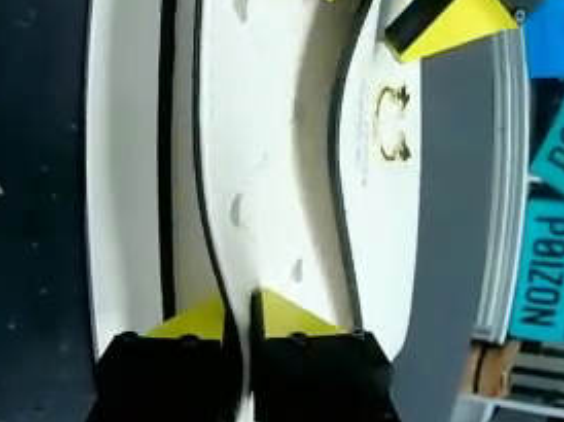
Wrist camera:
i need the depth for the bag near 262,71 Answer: Approximately 10.4 centimetres.
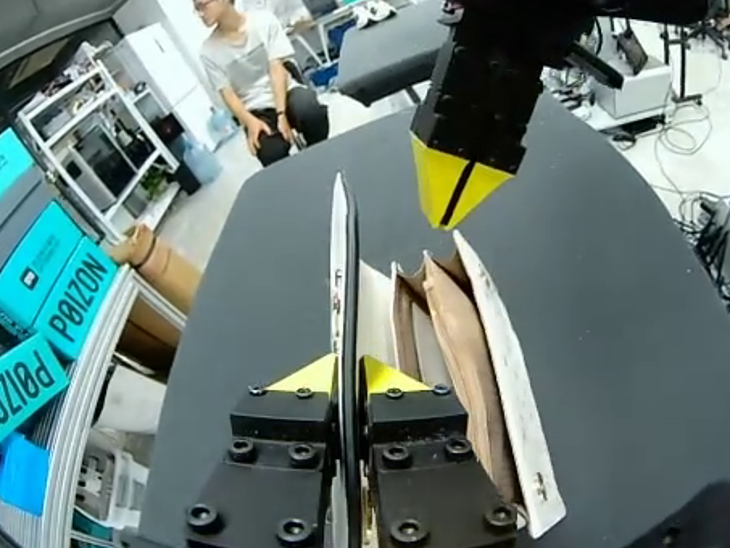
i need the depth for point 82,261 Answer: Approximately 73.6 centimetres.
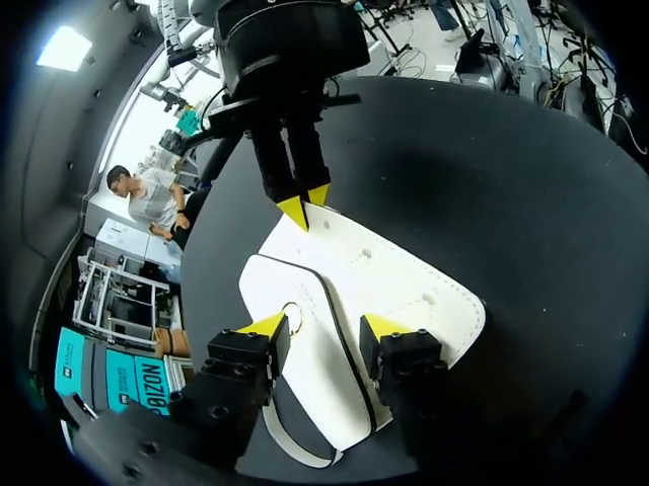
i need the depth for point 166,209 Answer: Approximately 124.5 centimetres.
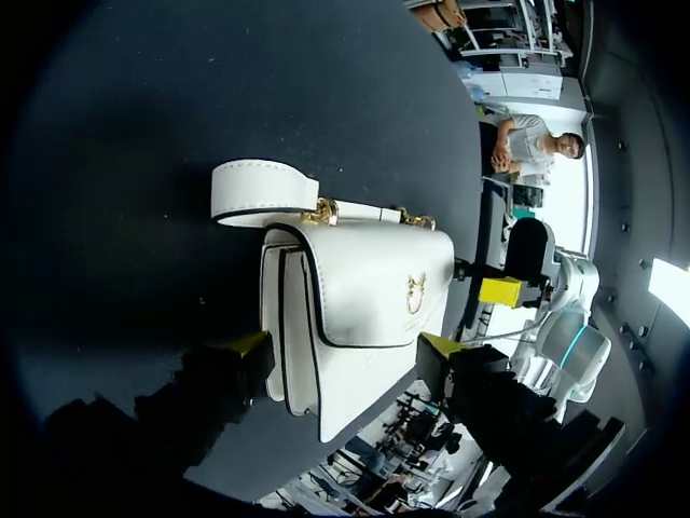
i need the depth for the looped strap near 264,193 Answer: Approximately 7.8 centimetres.
